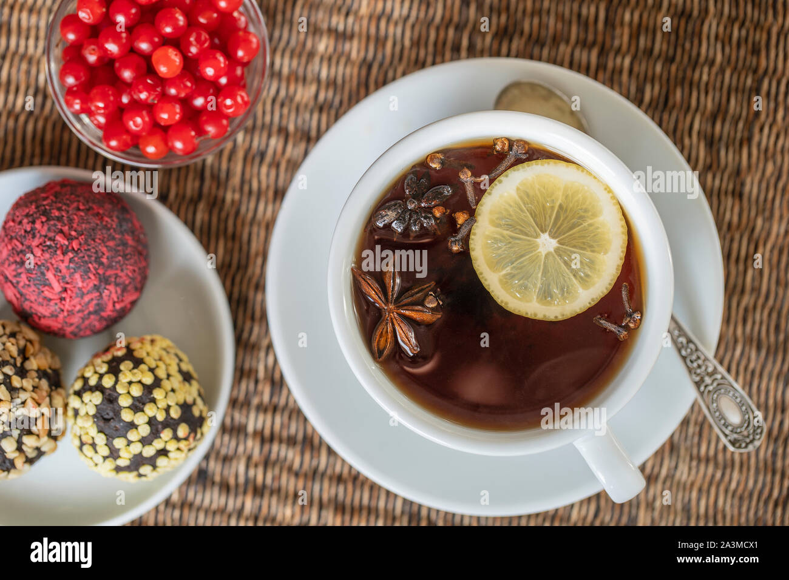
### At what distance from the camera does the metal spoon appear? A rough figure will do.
It's 290 millimeters away.

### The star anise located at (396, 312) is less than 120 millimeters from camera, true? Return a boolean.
false

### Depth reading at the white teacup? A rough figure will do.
264 millimeters, roughly.

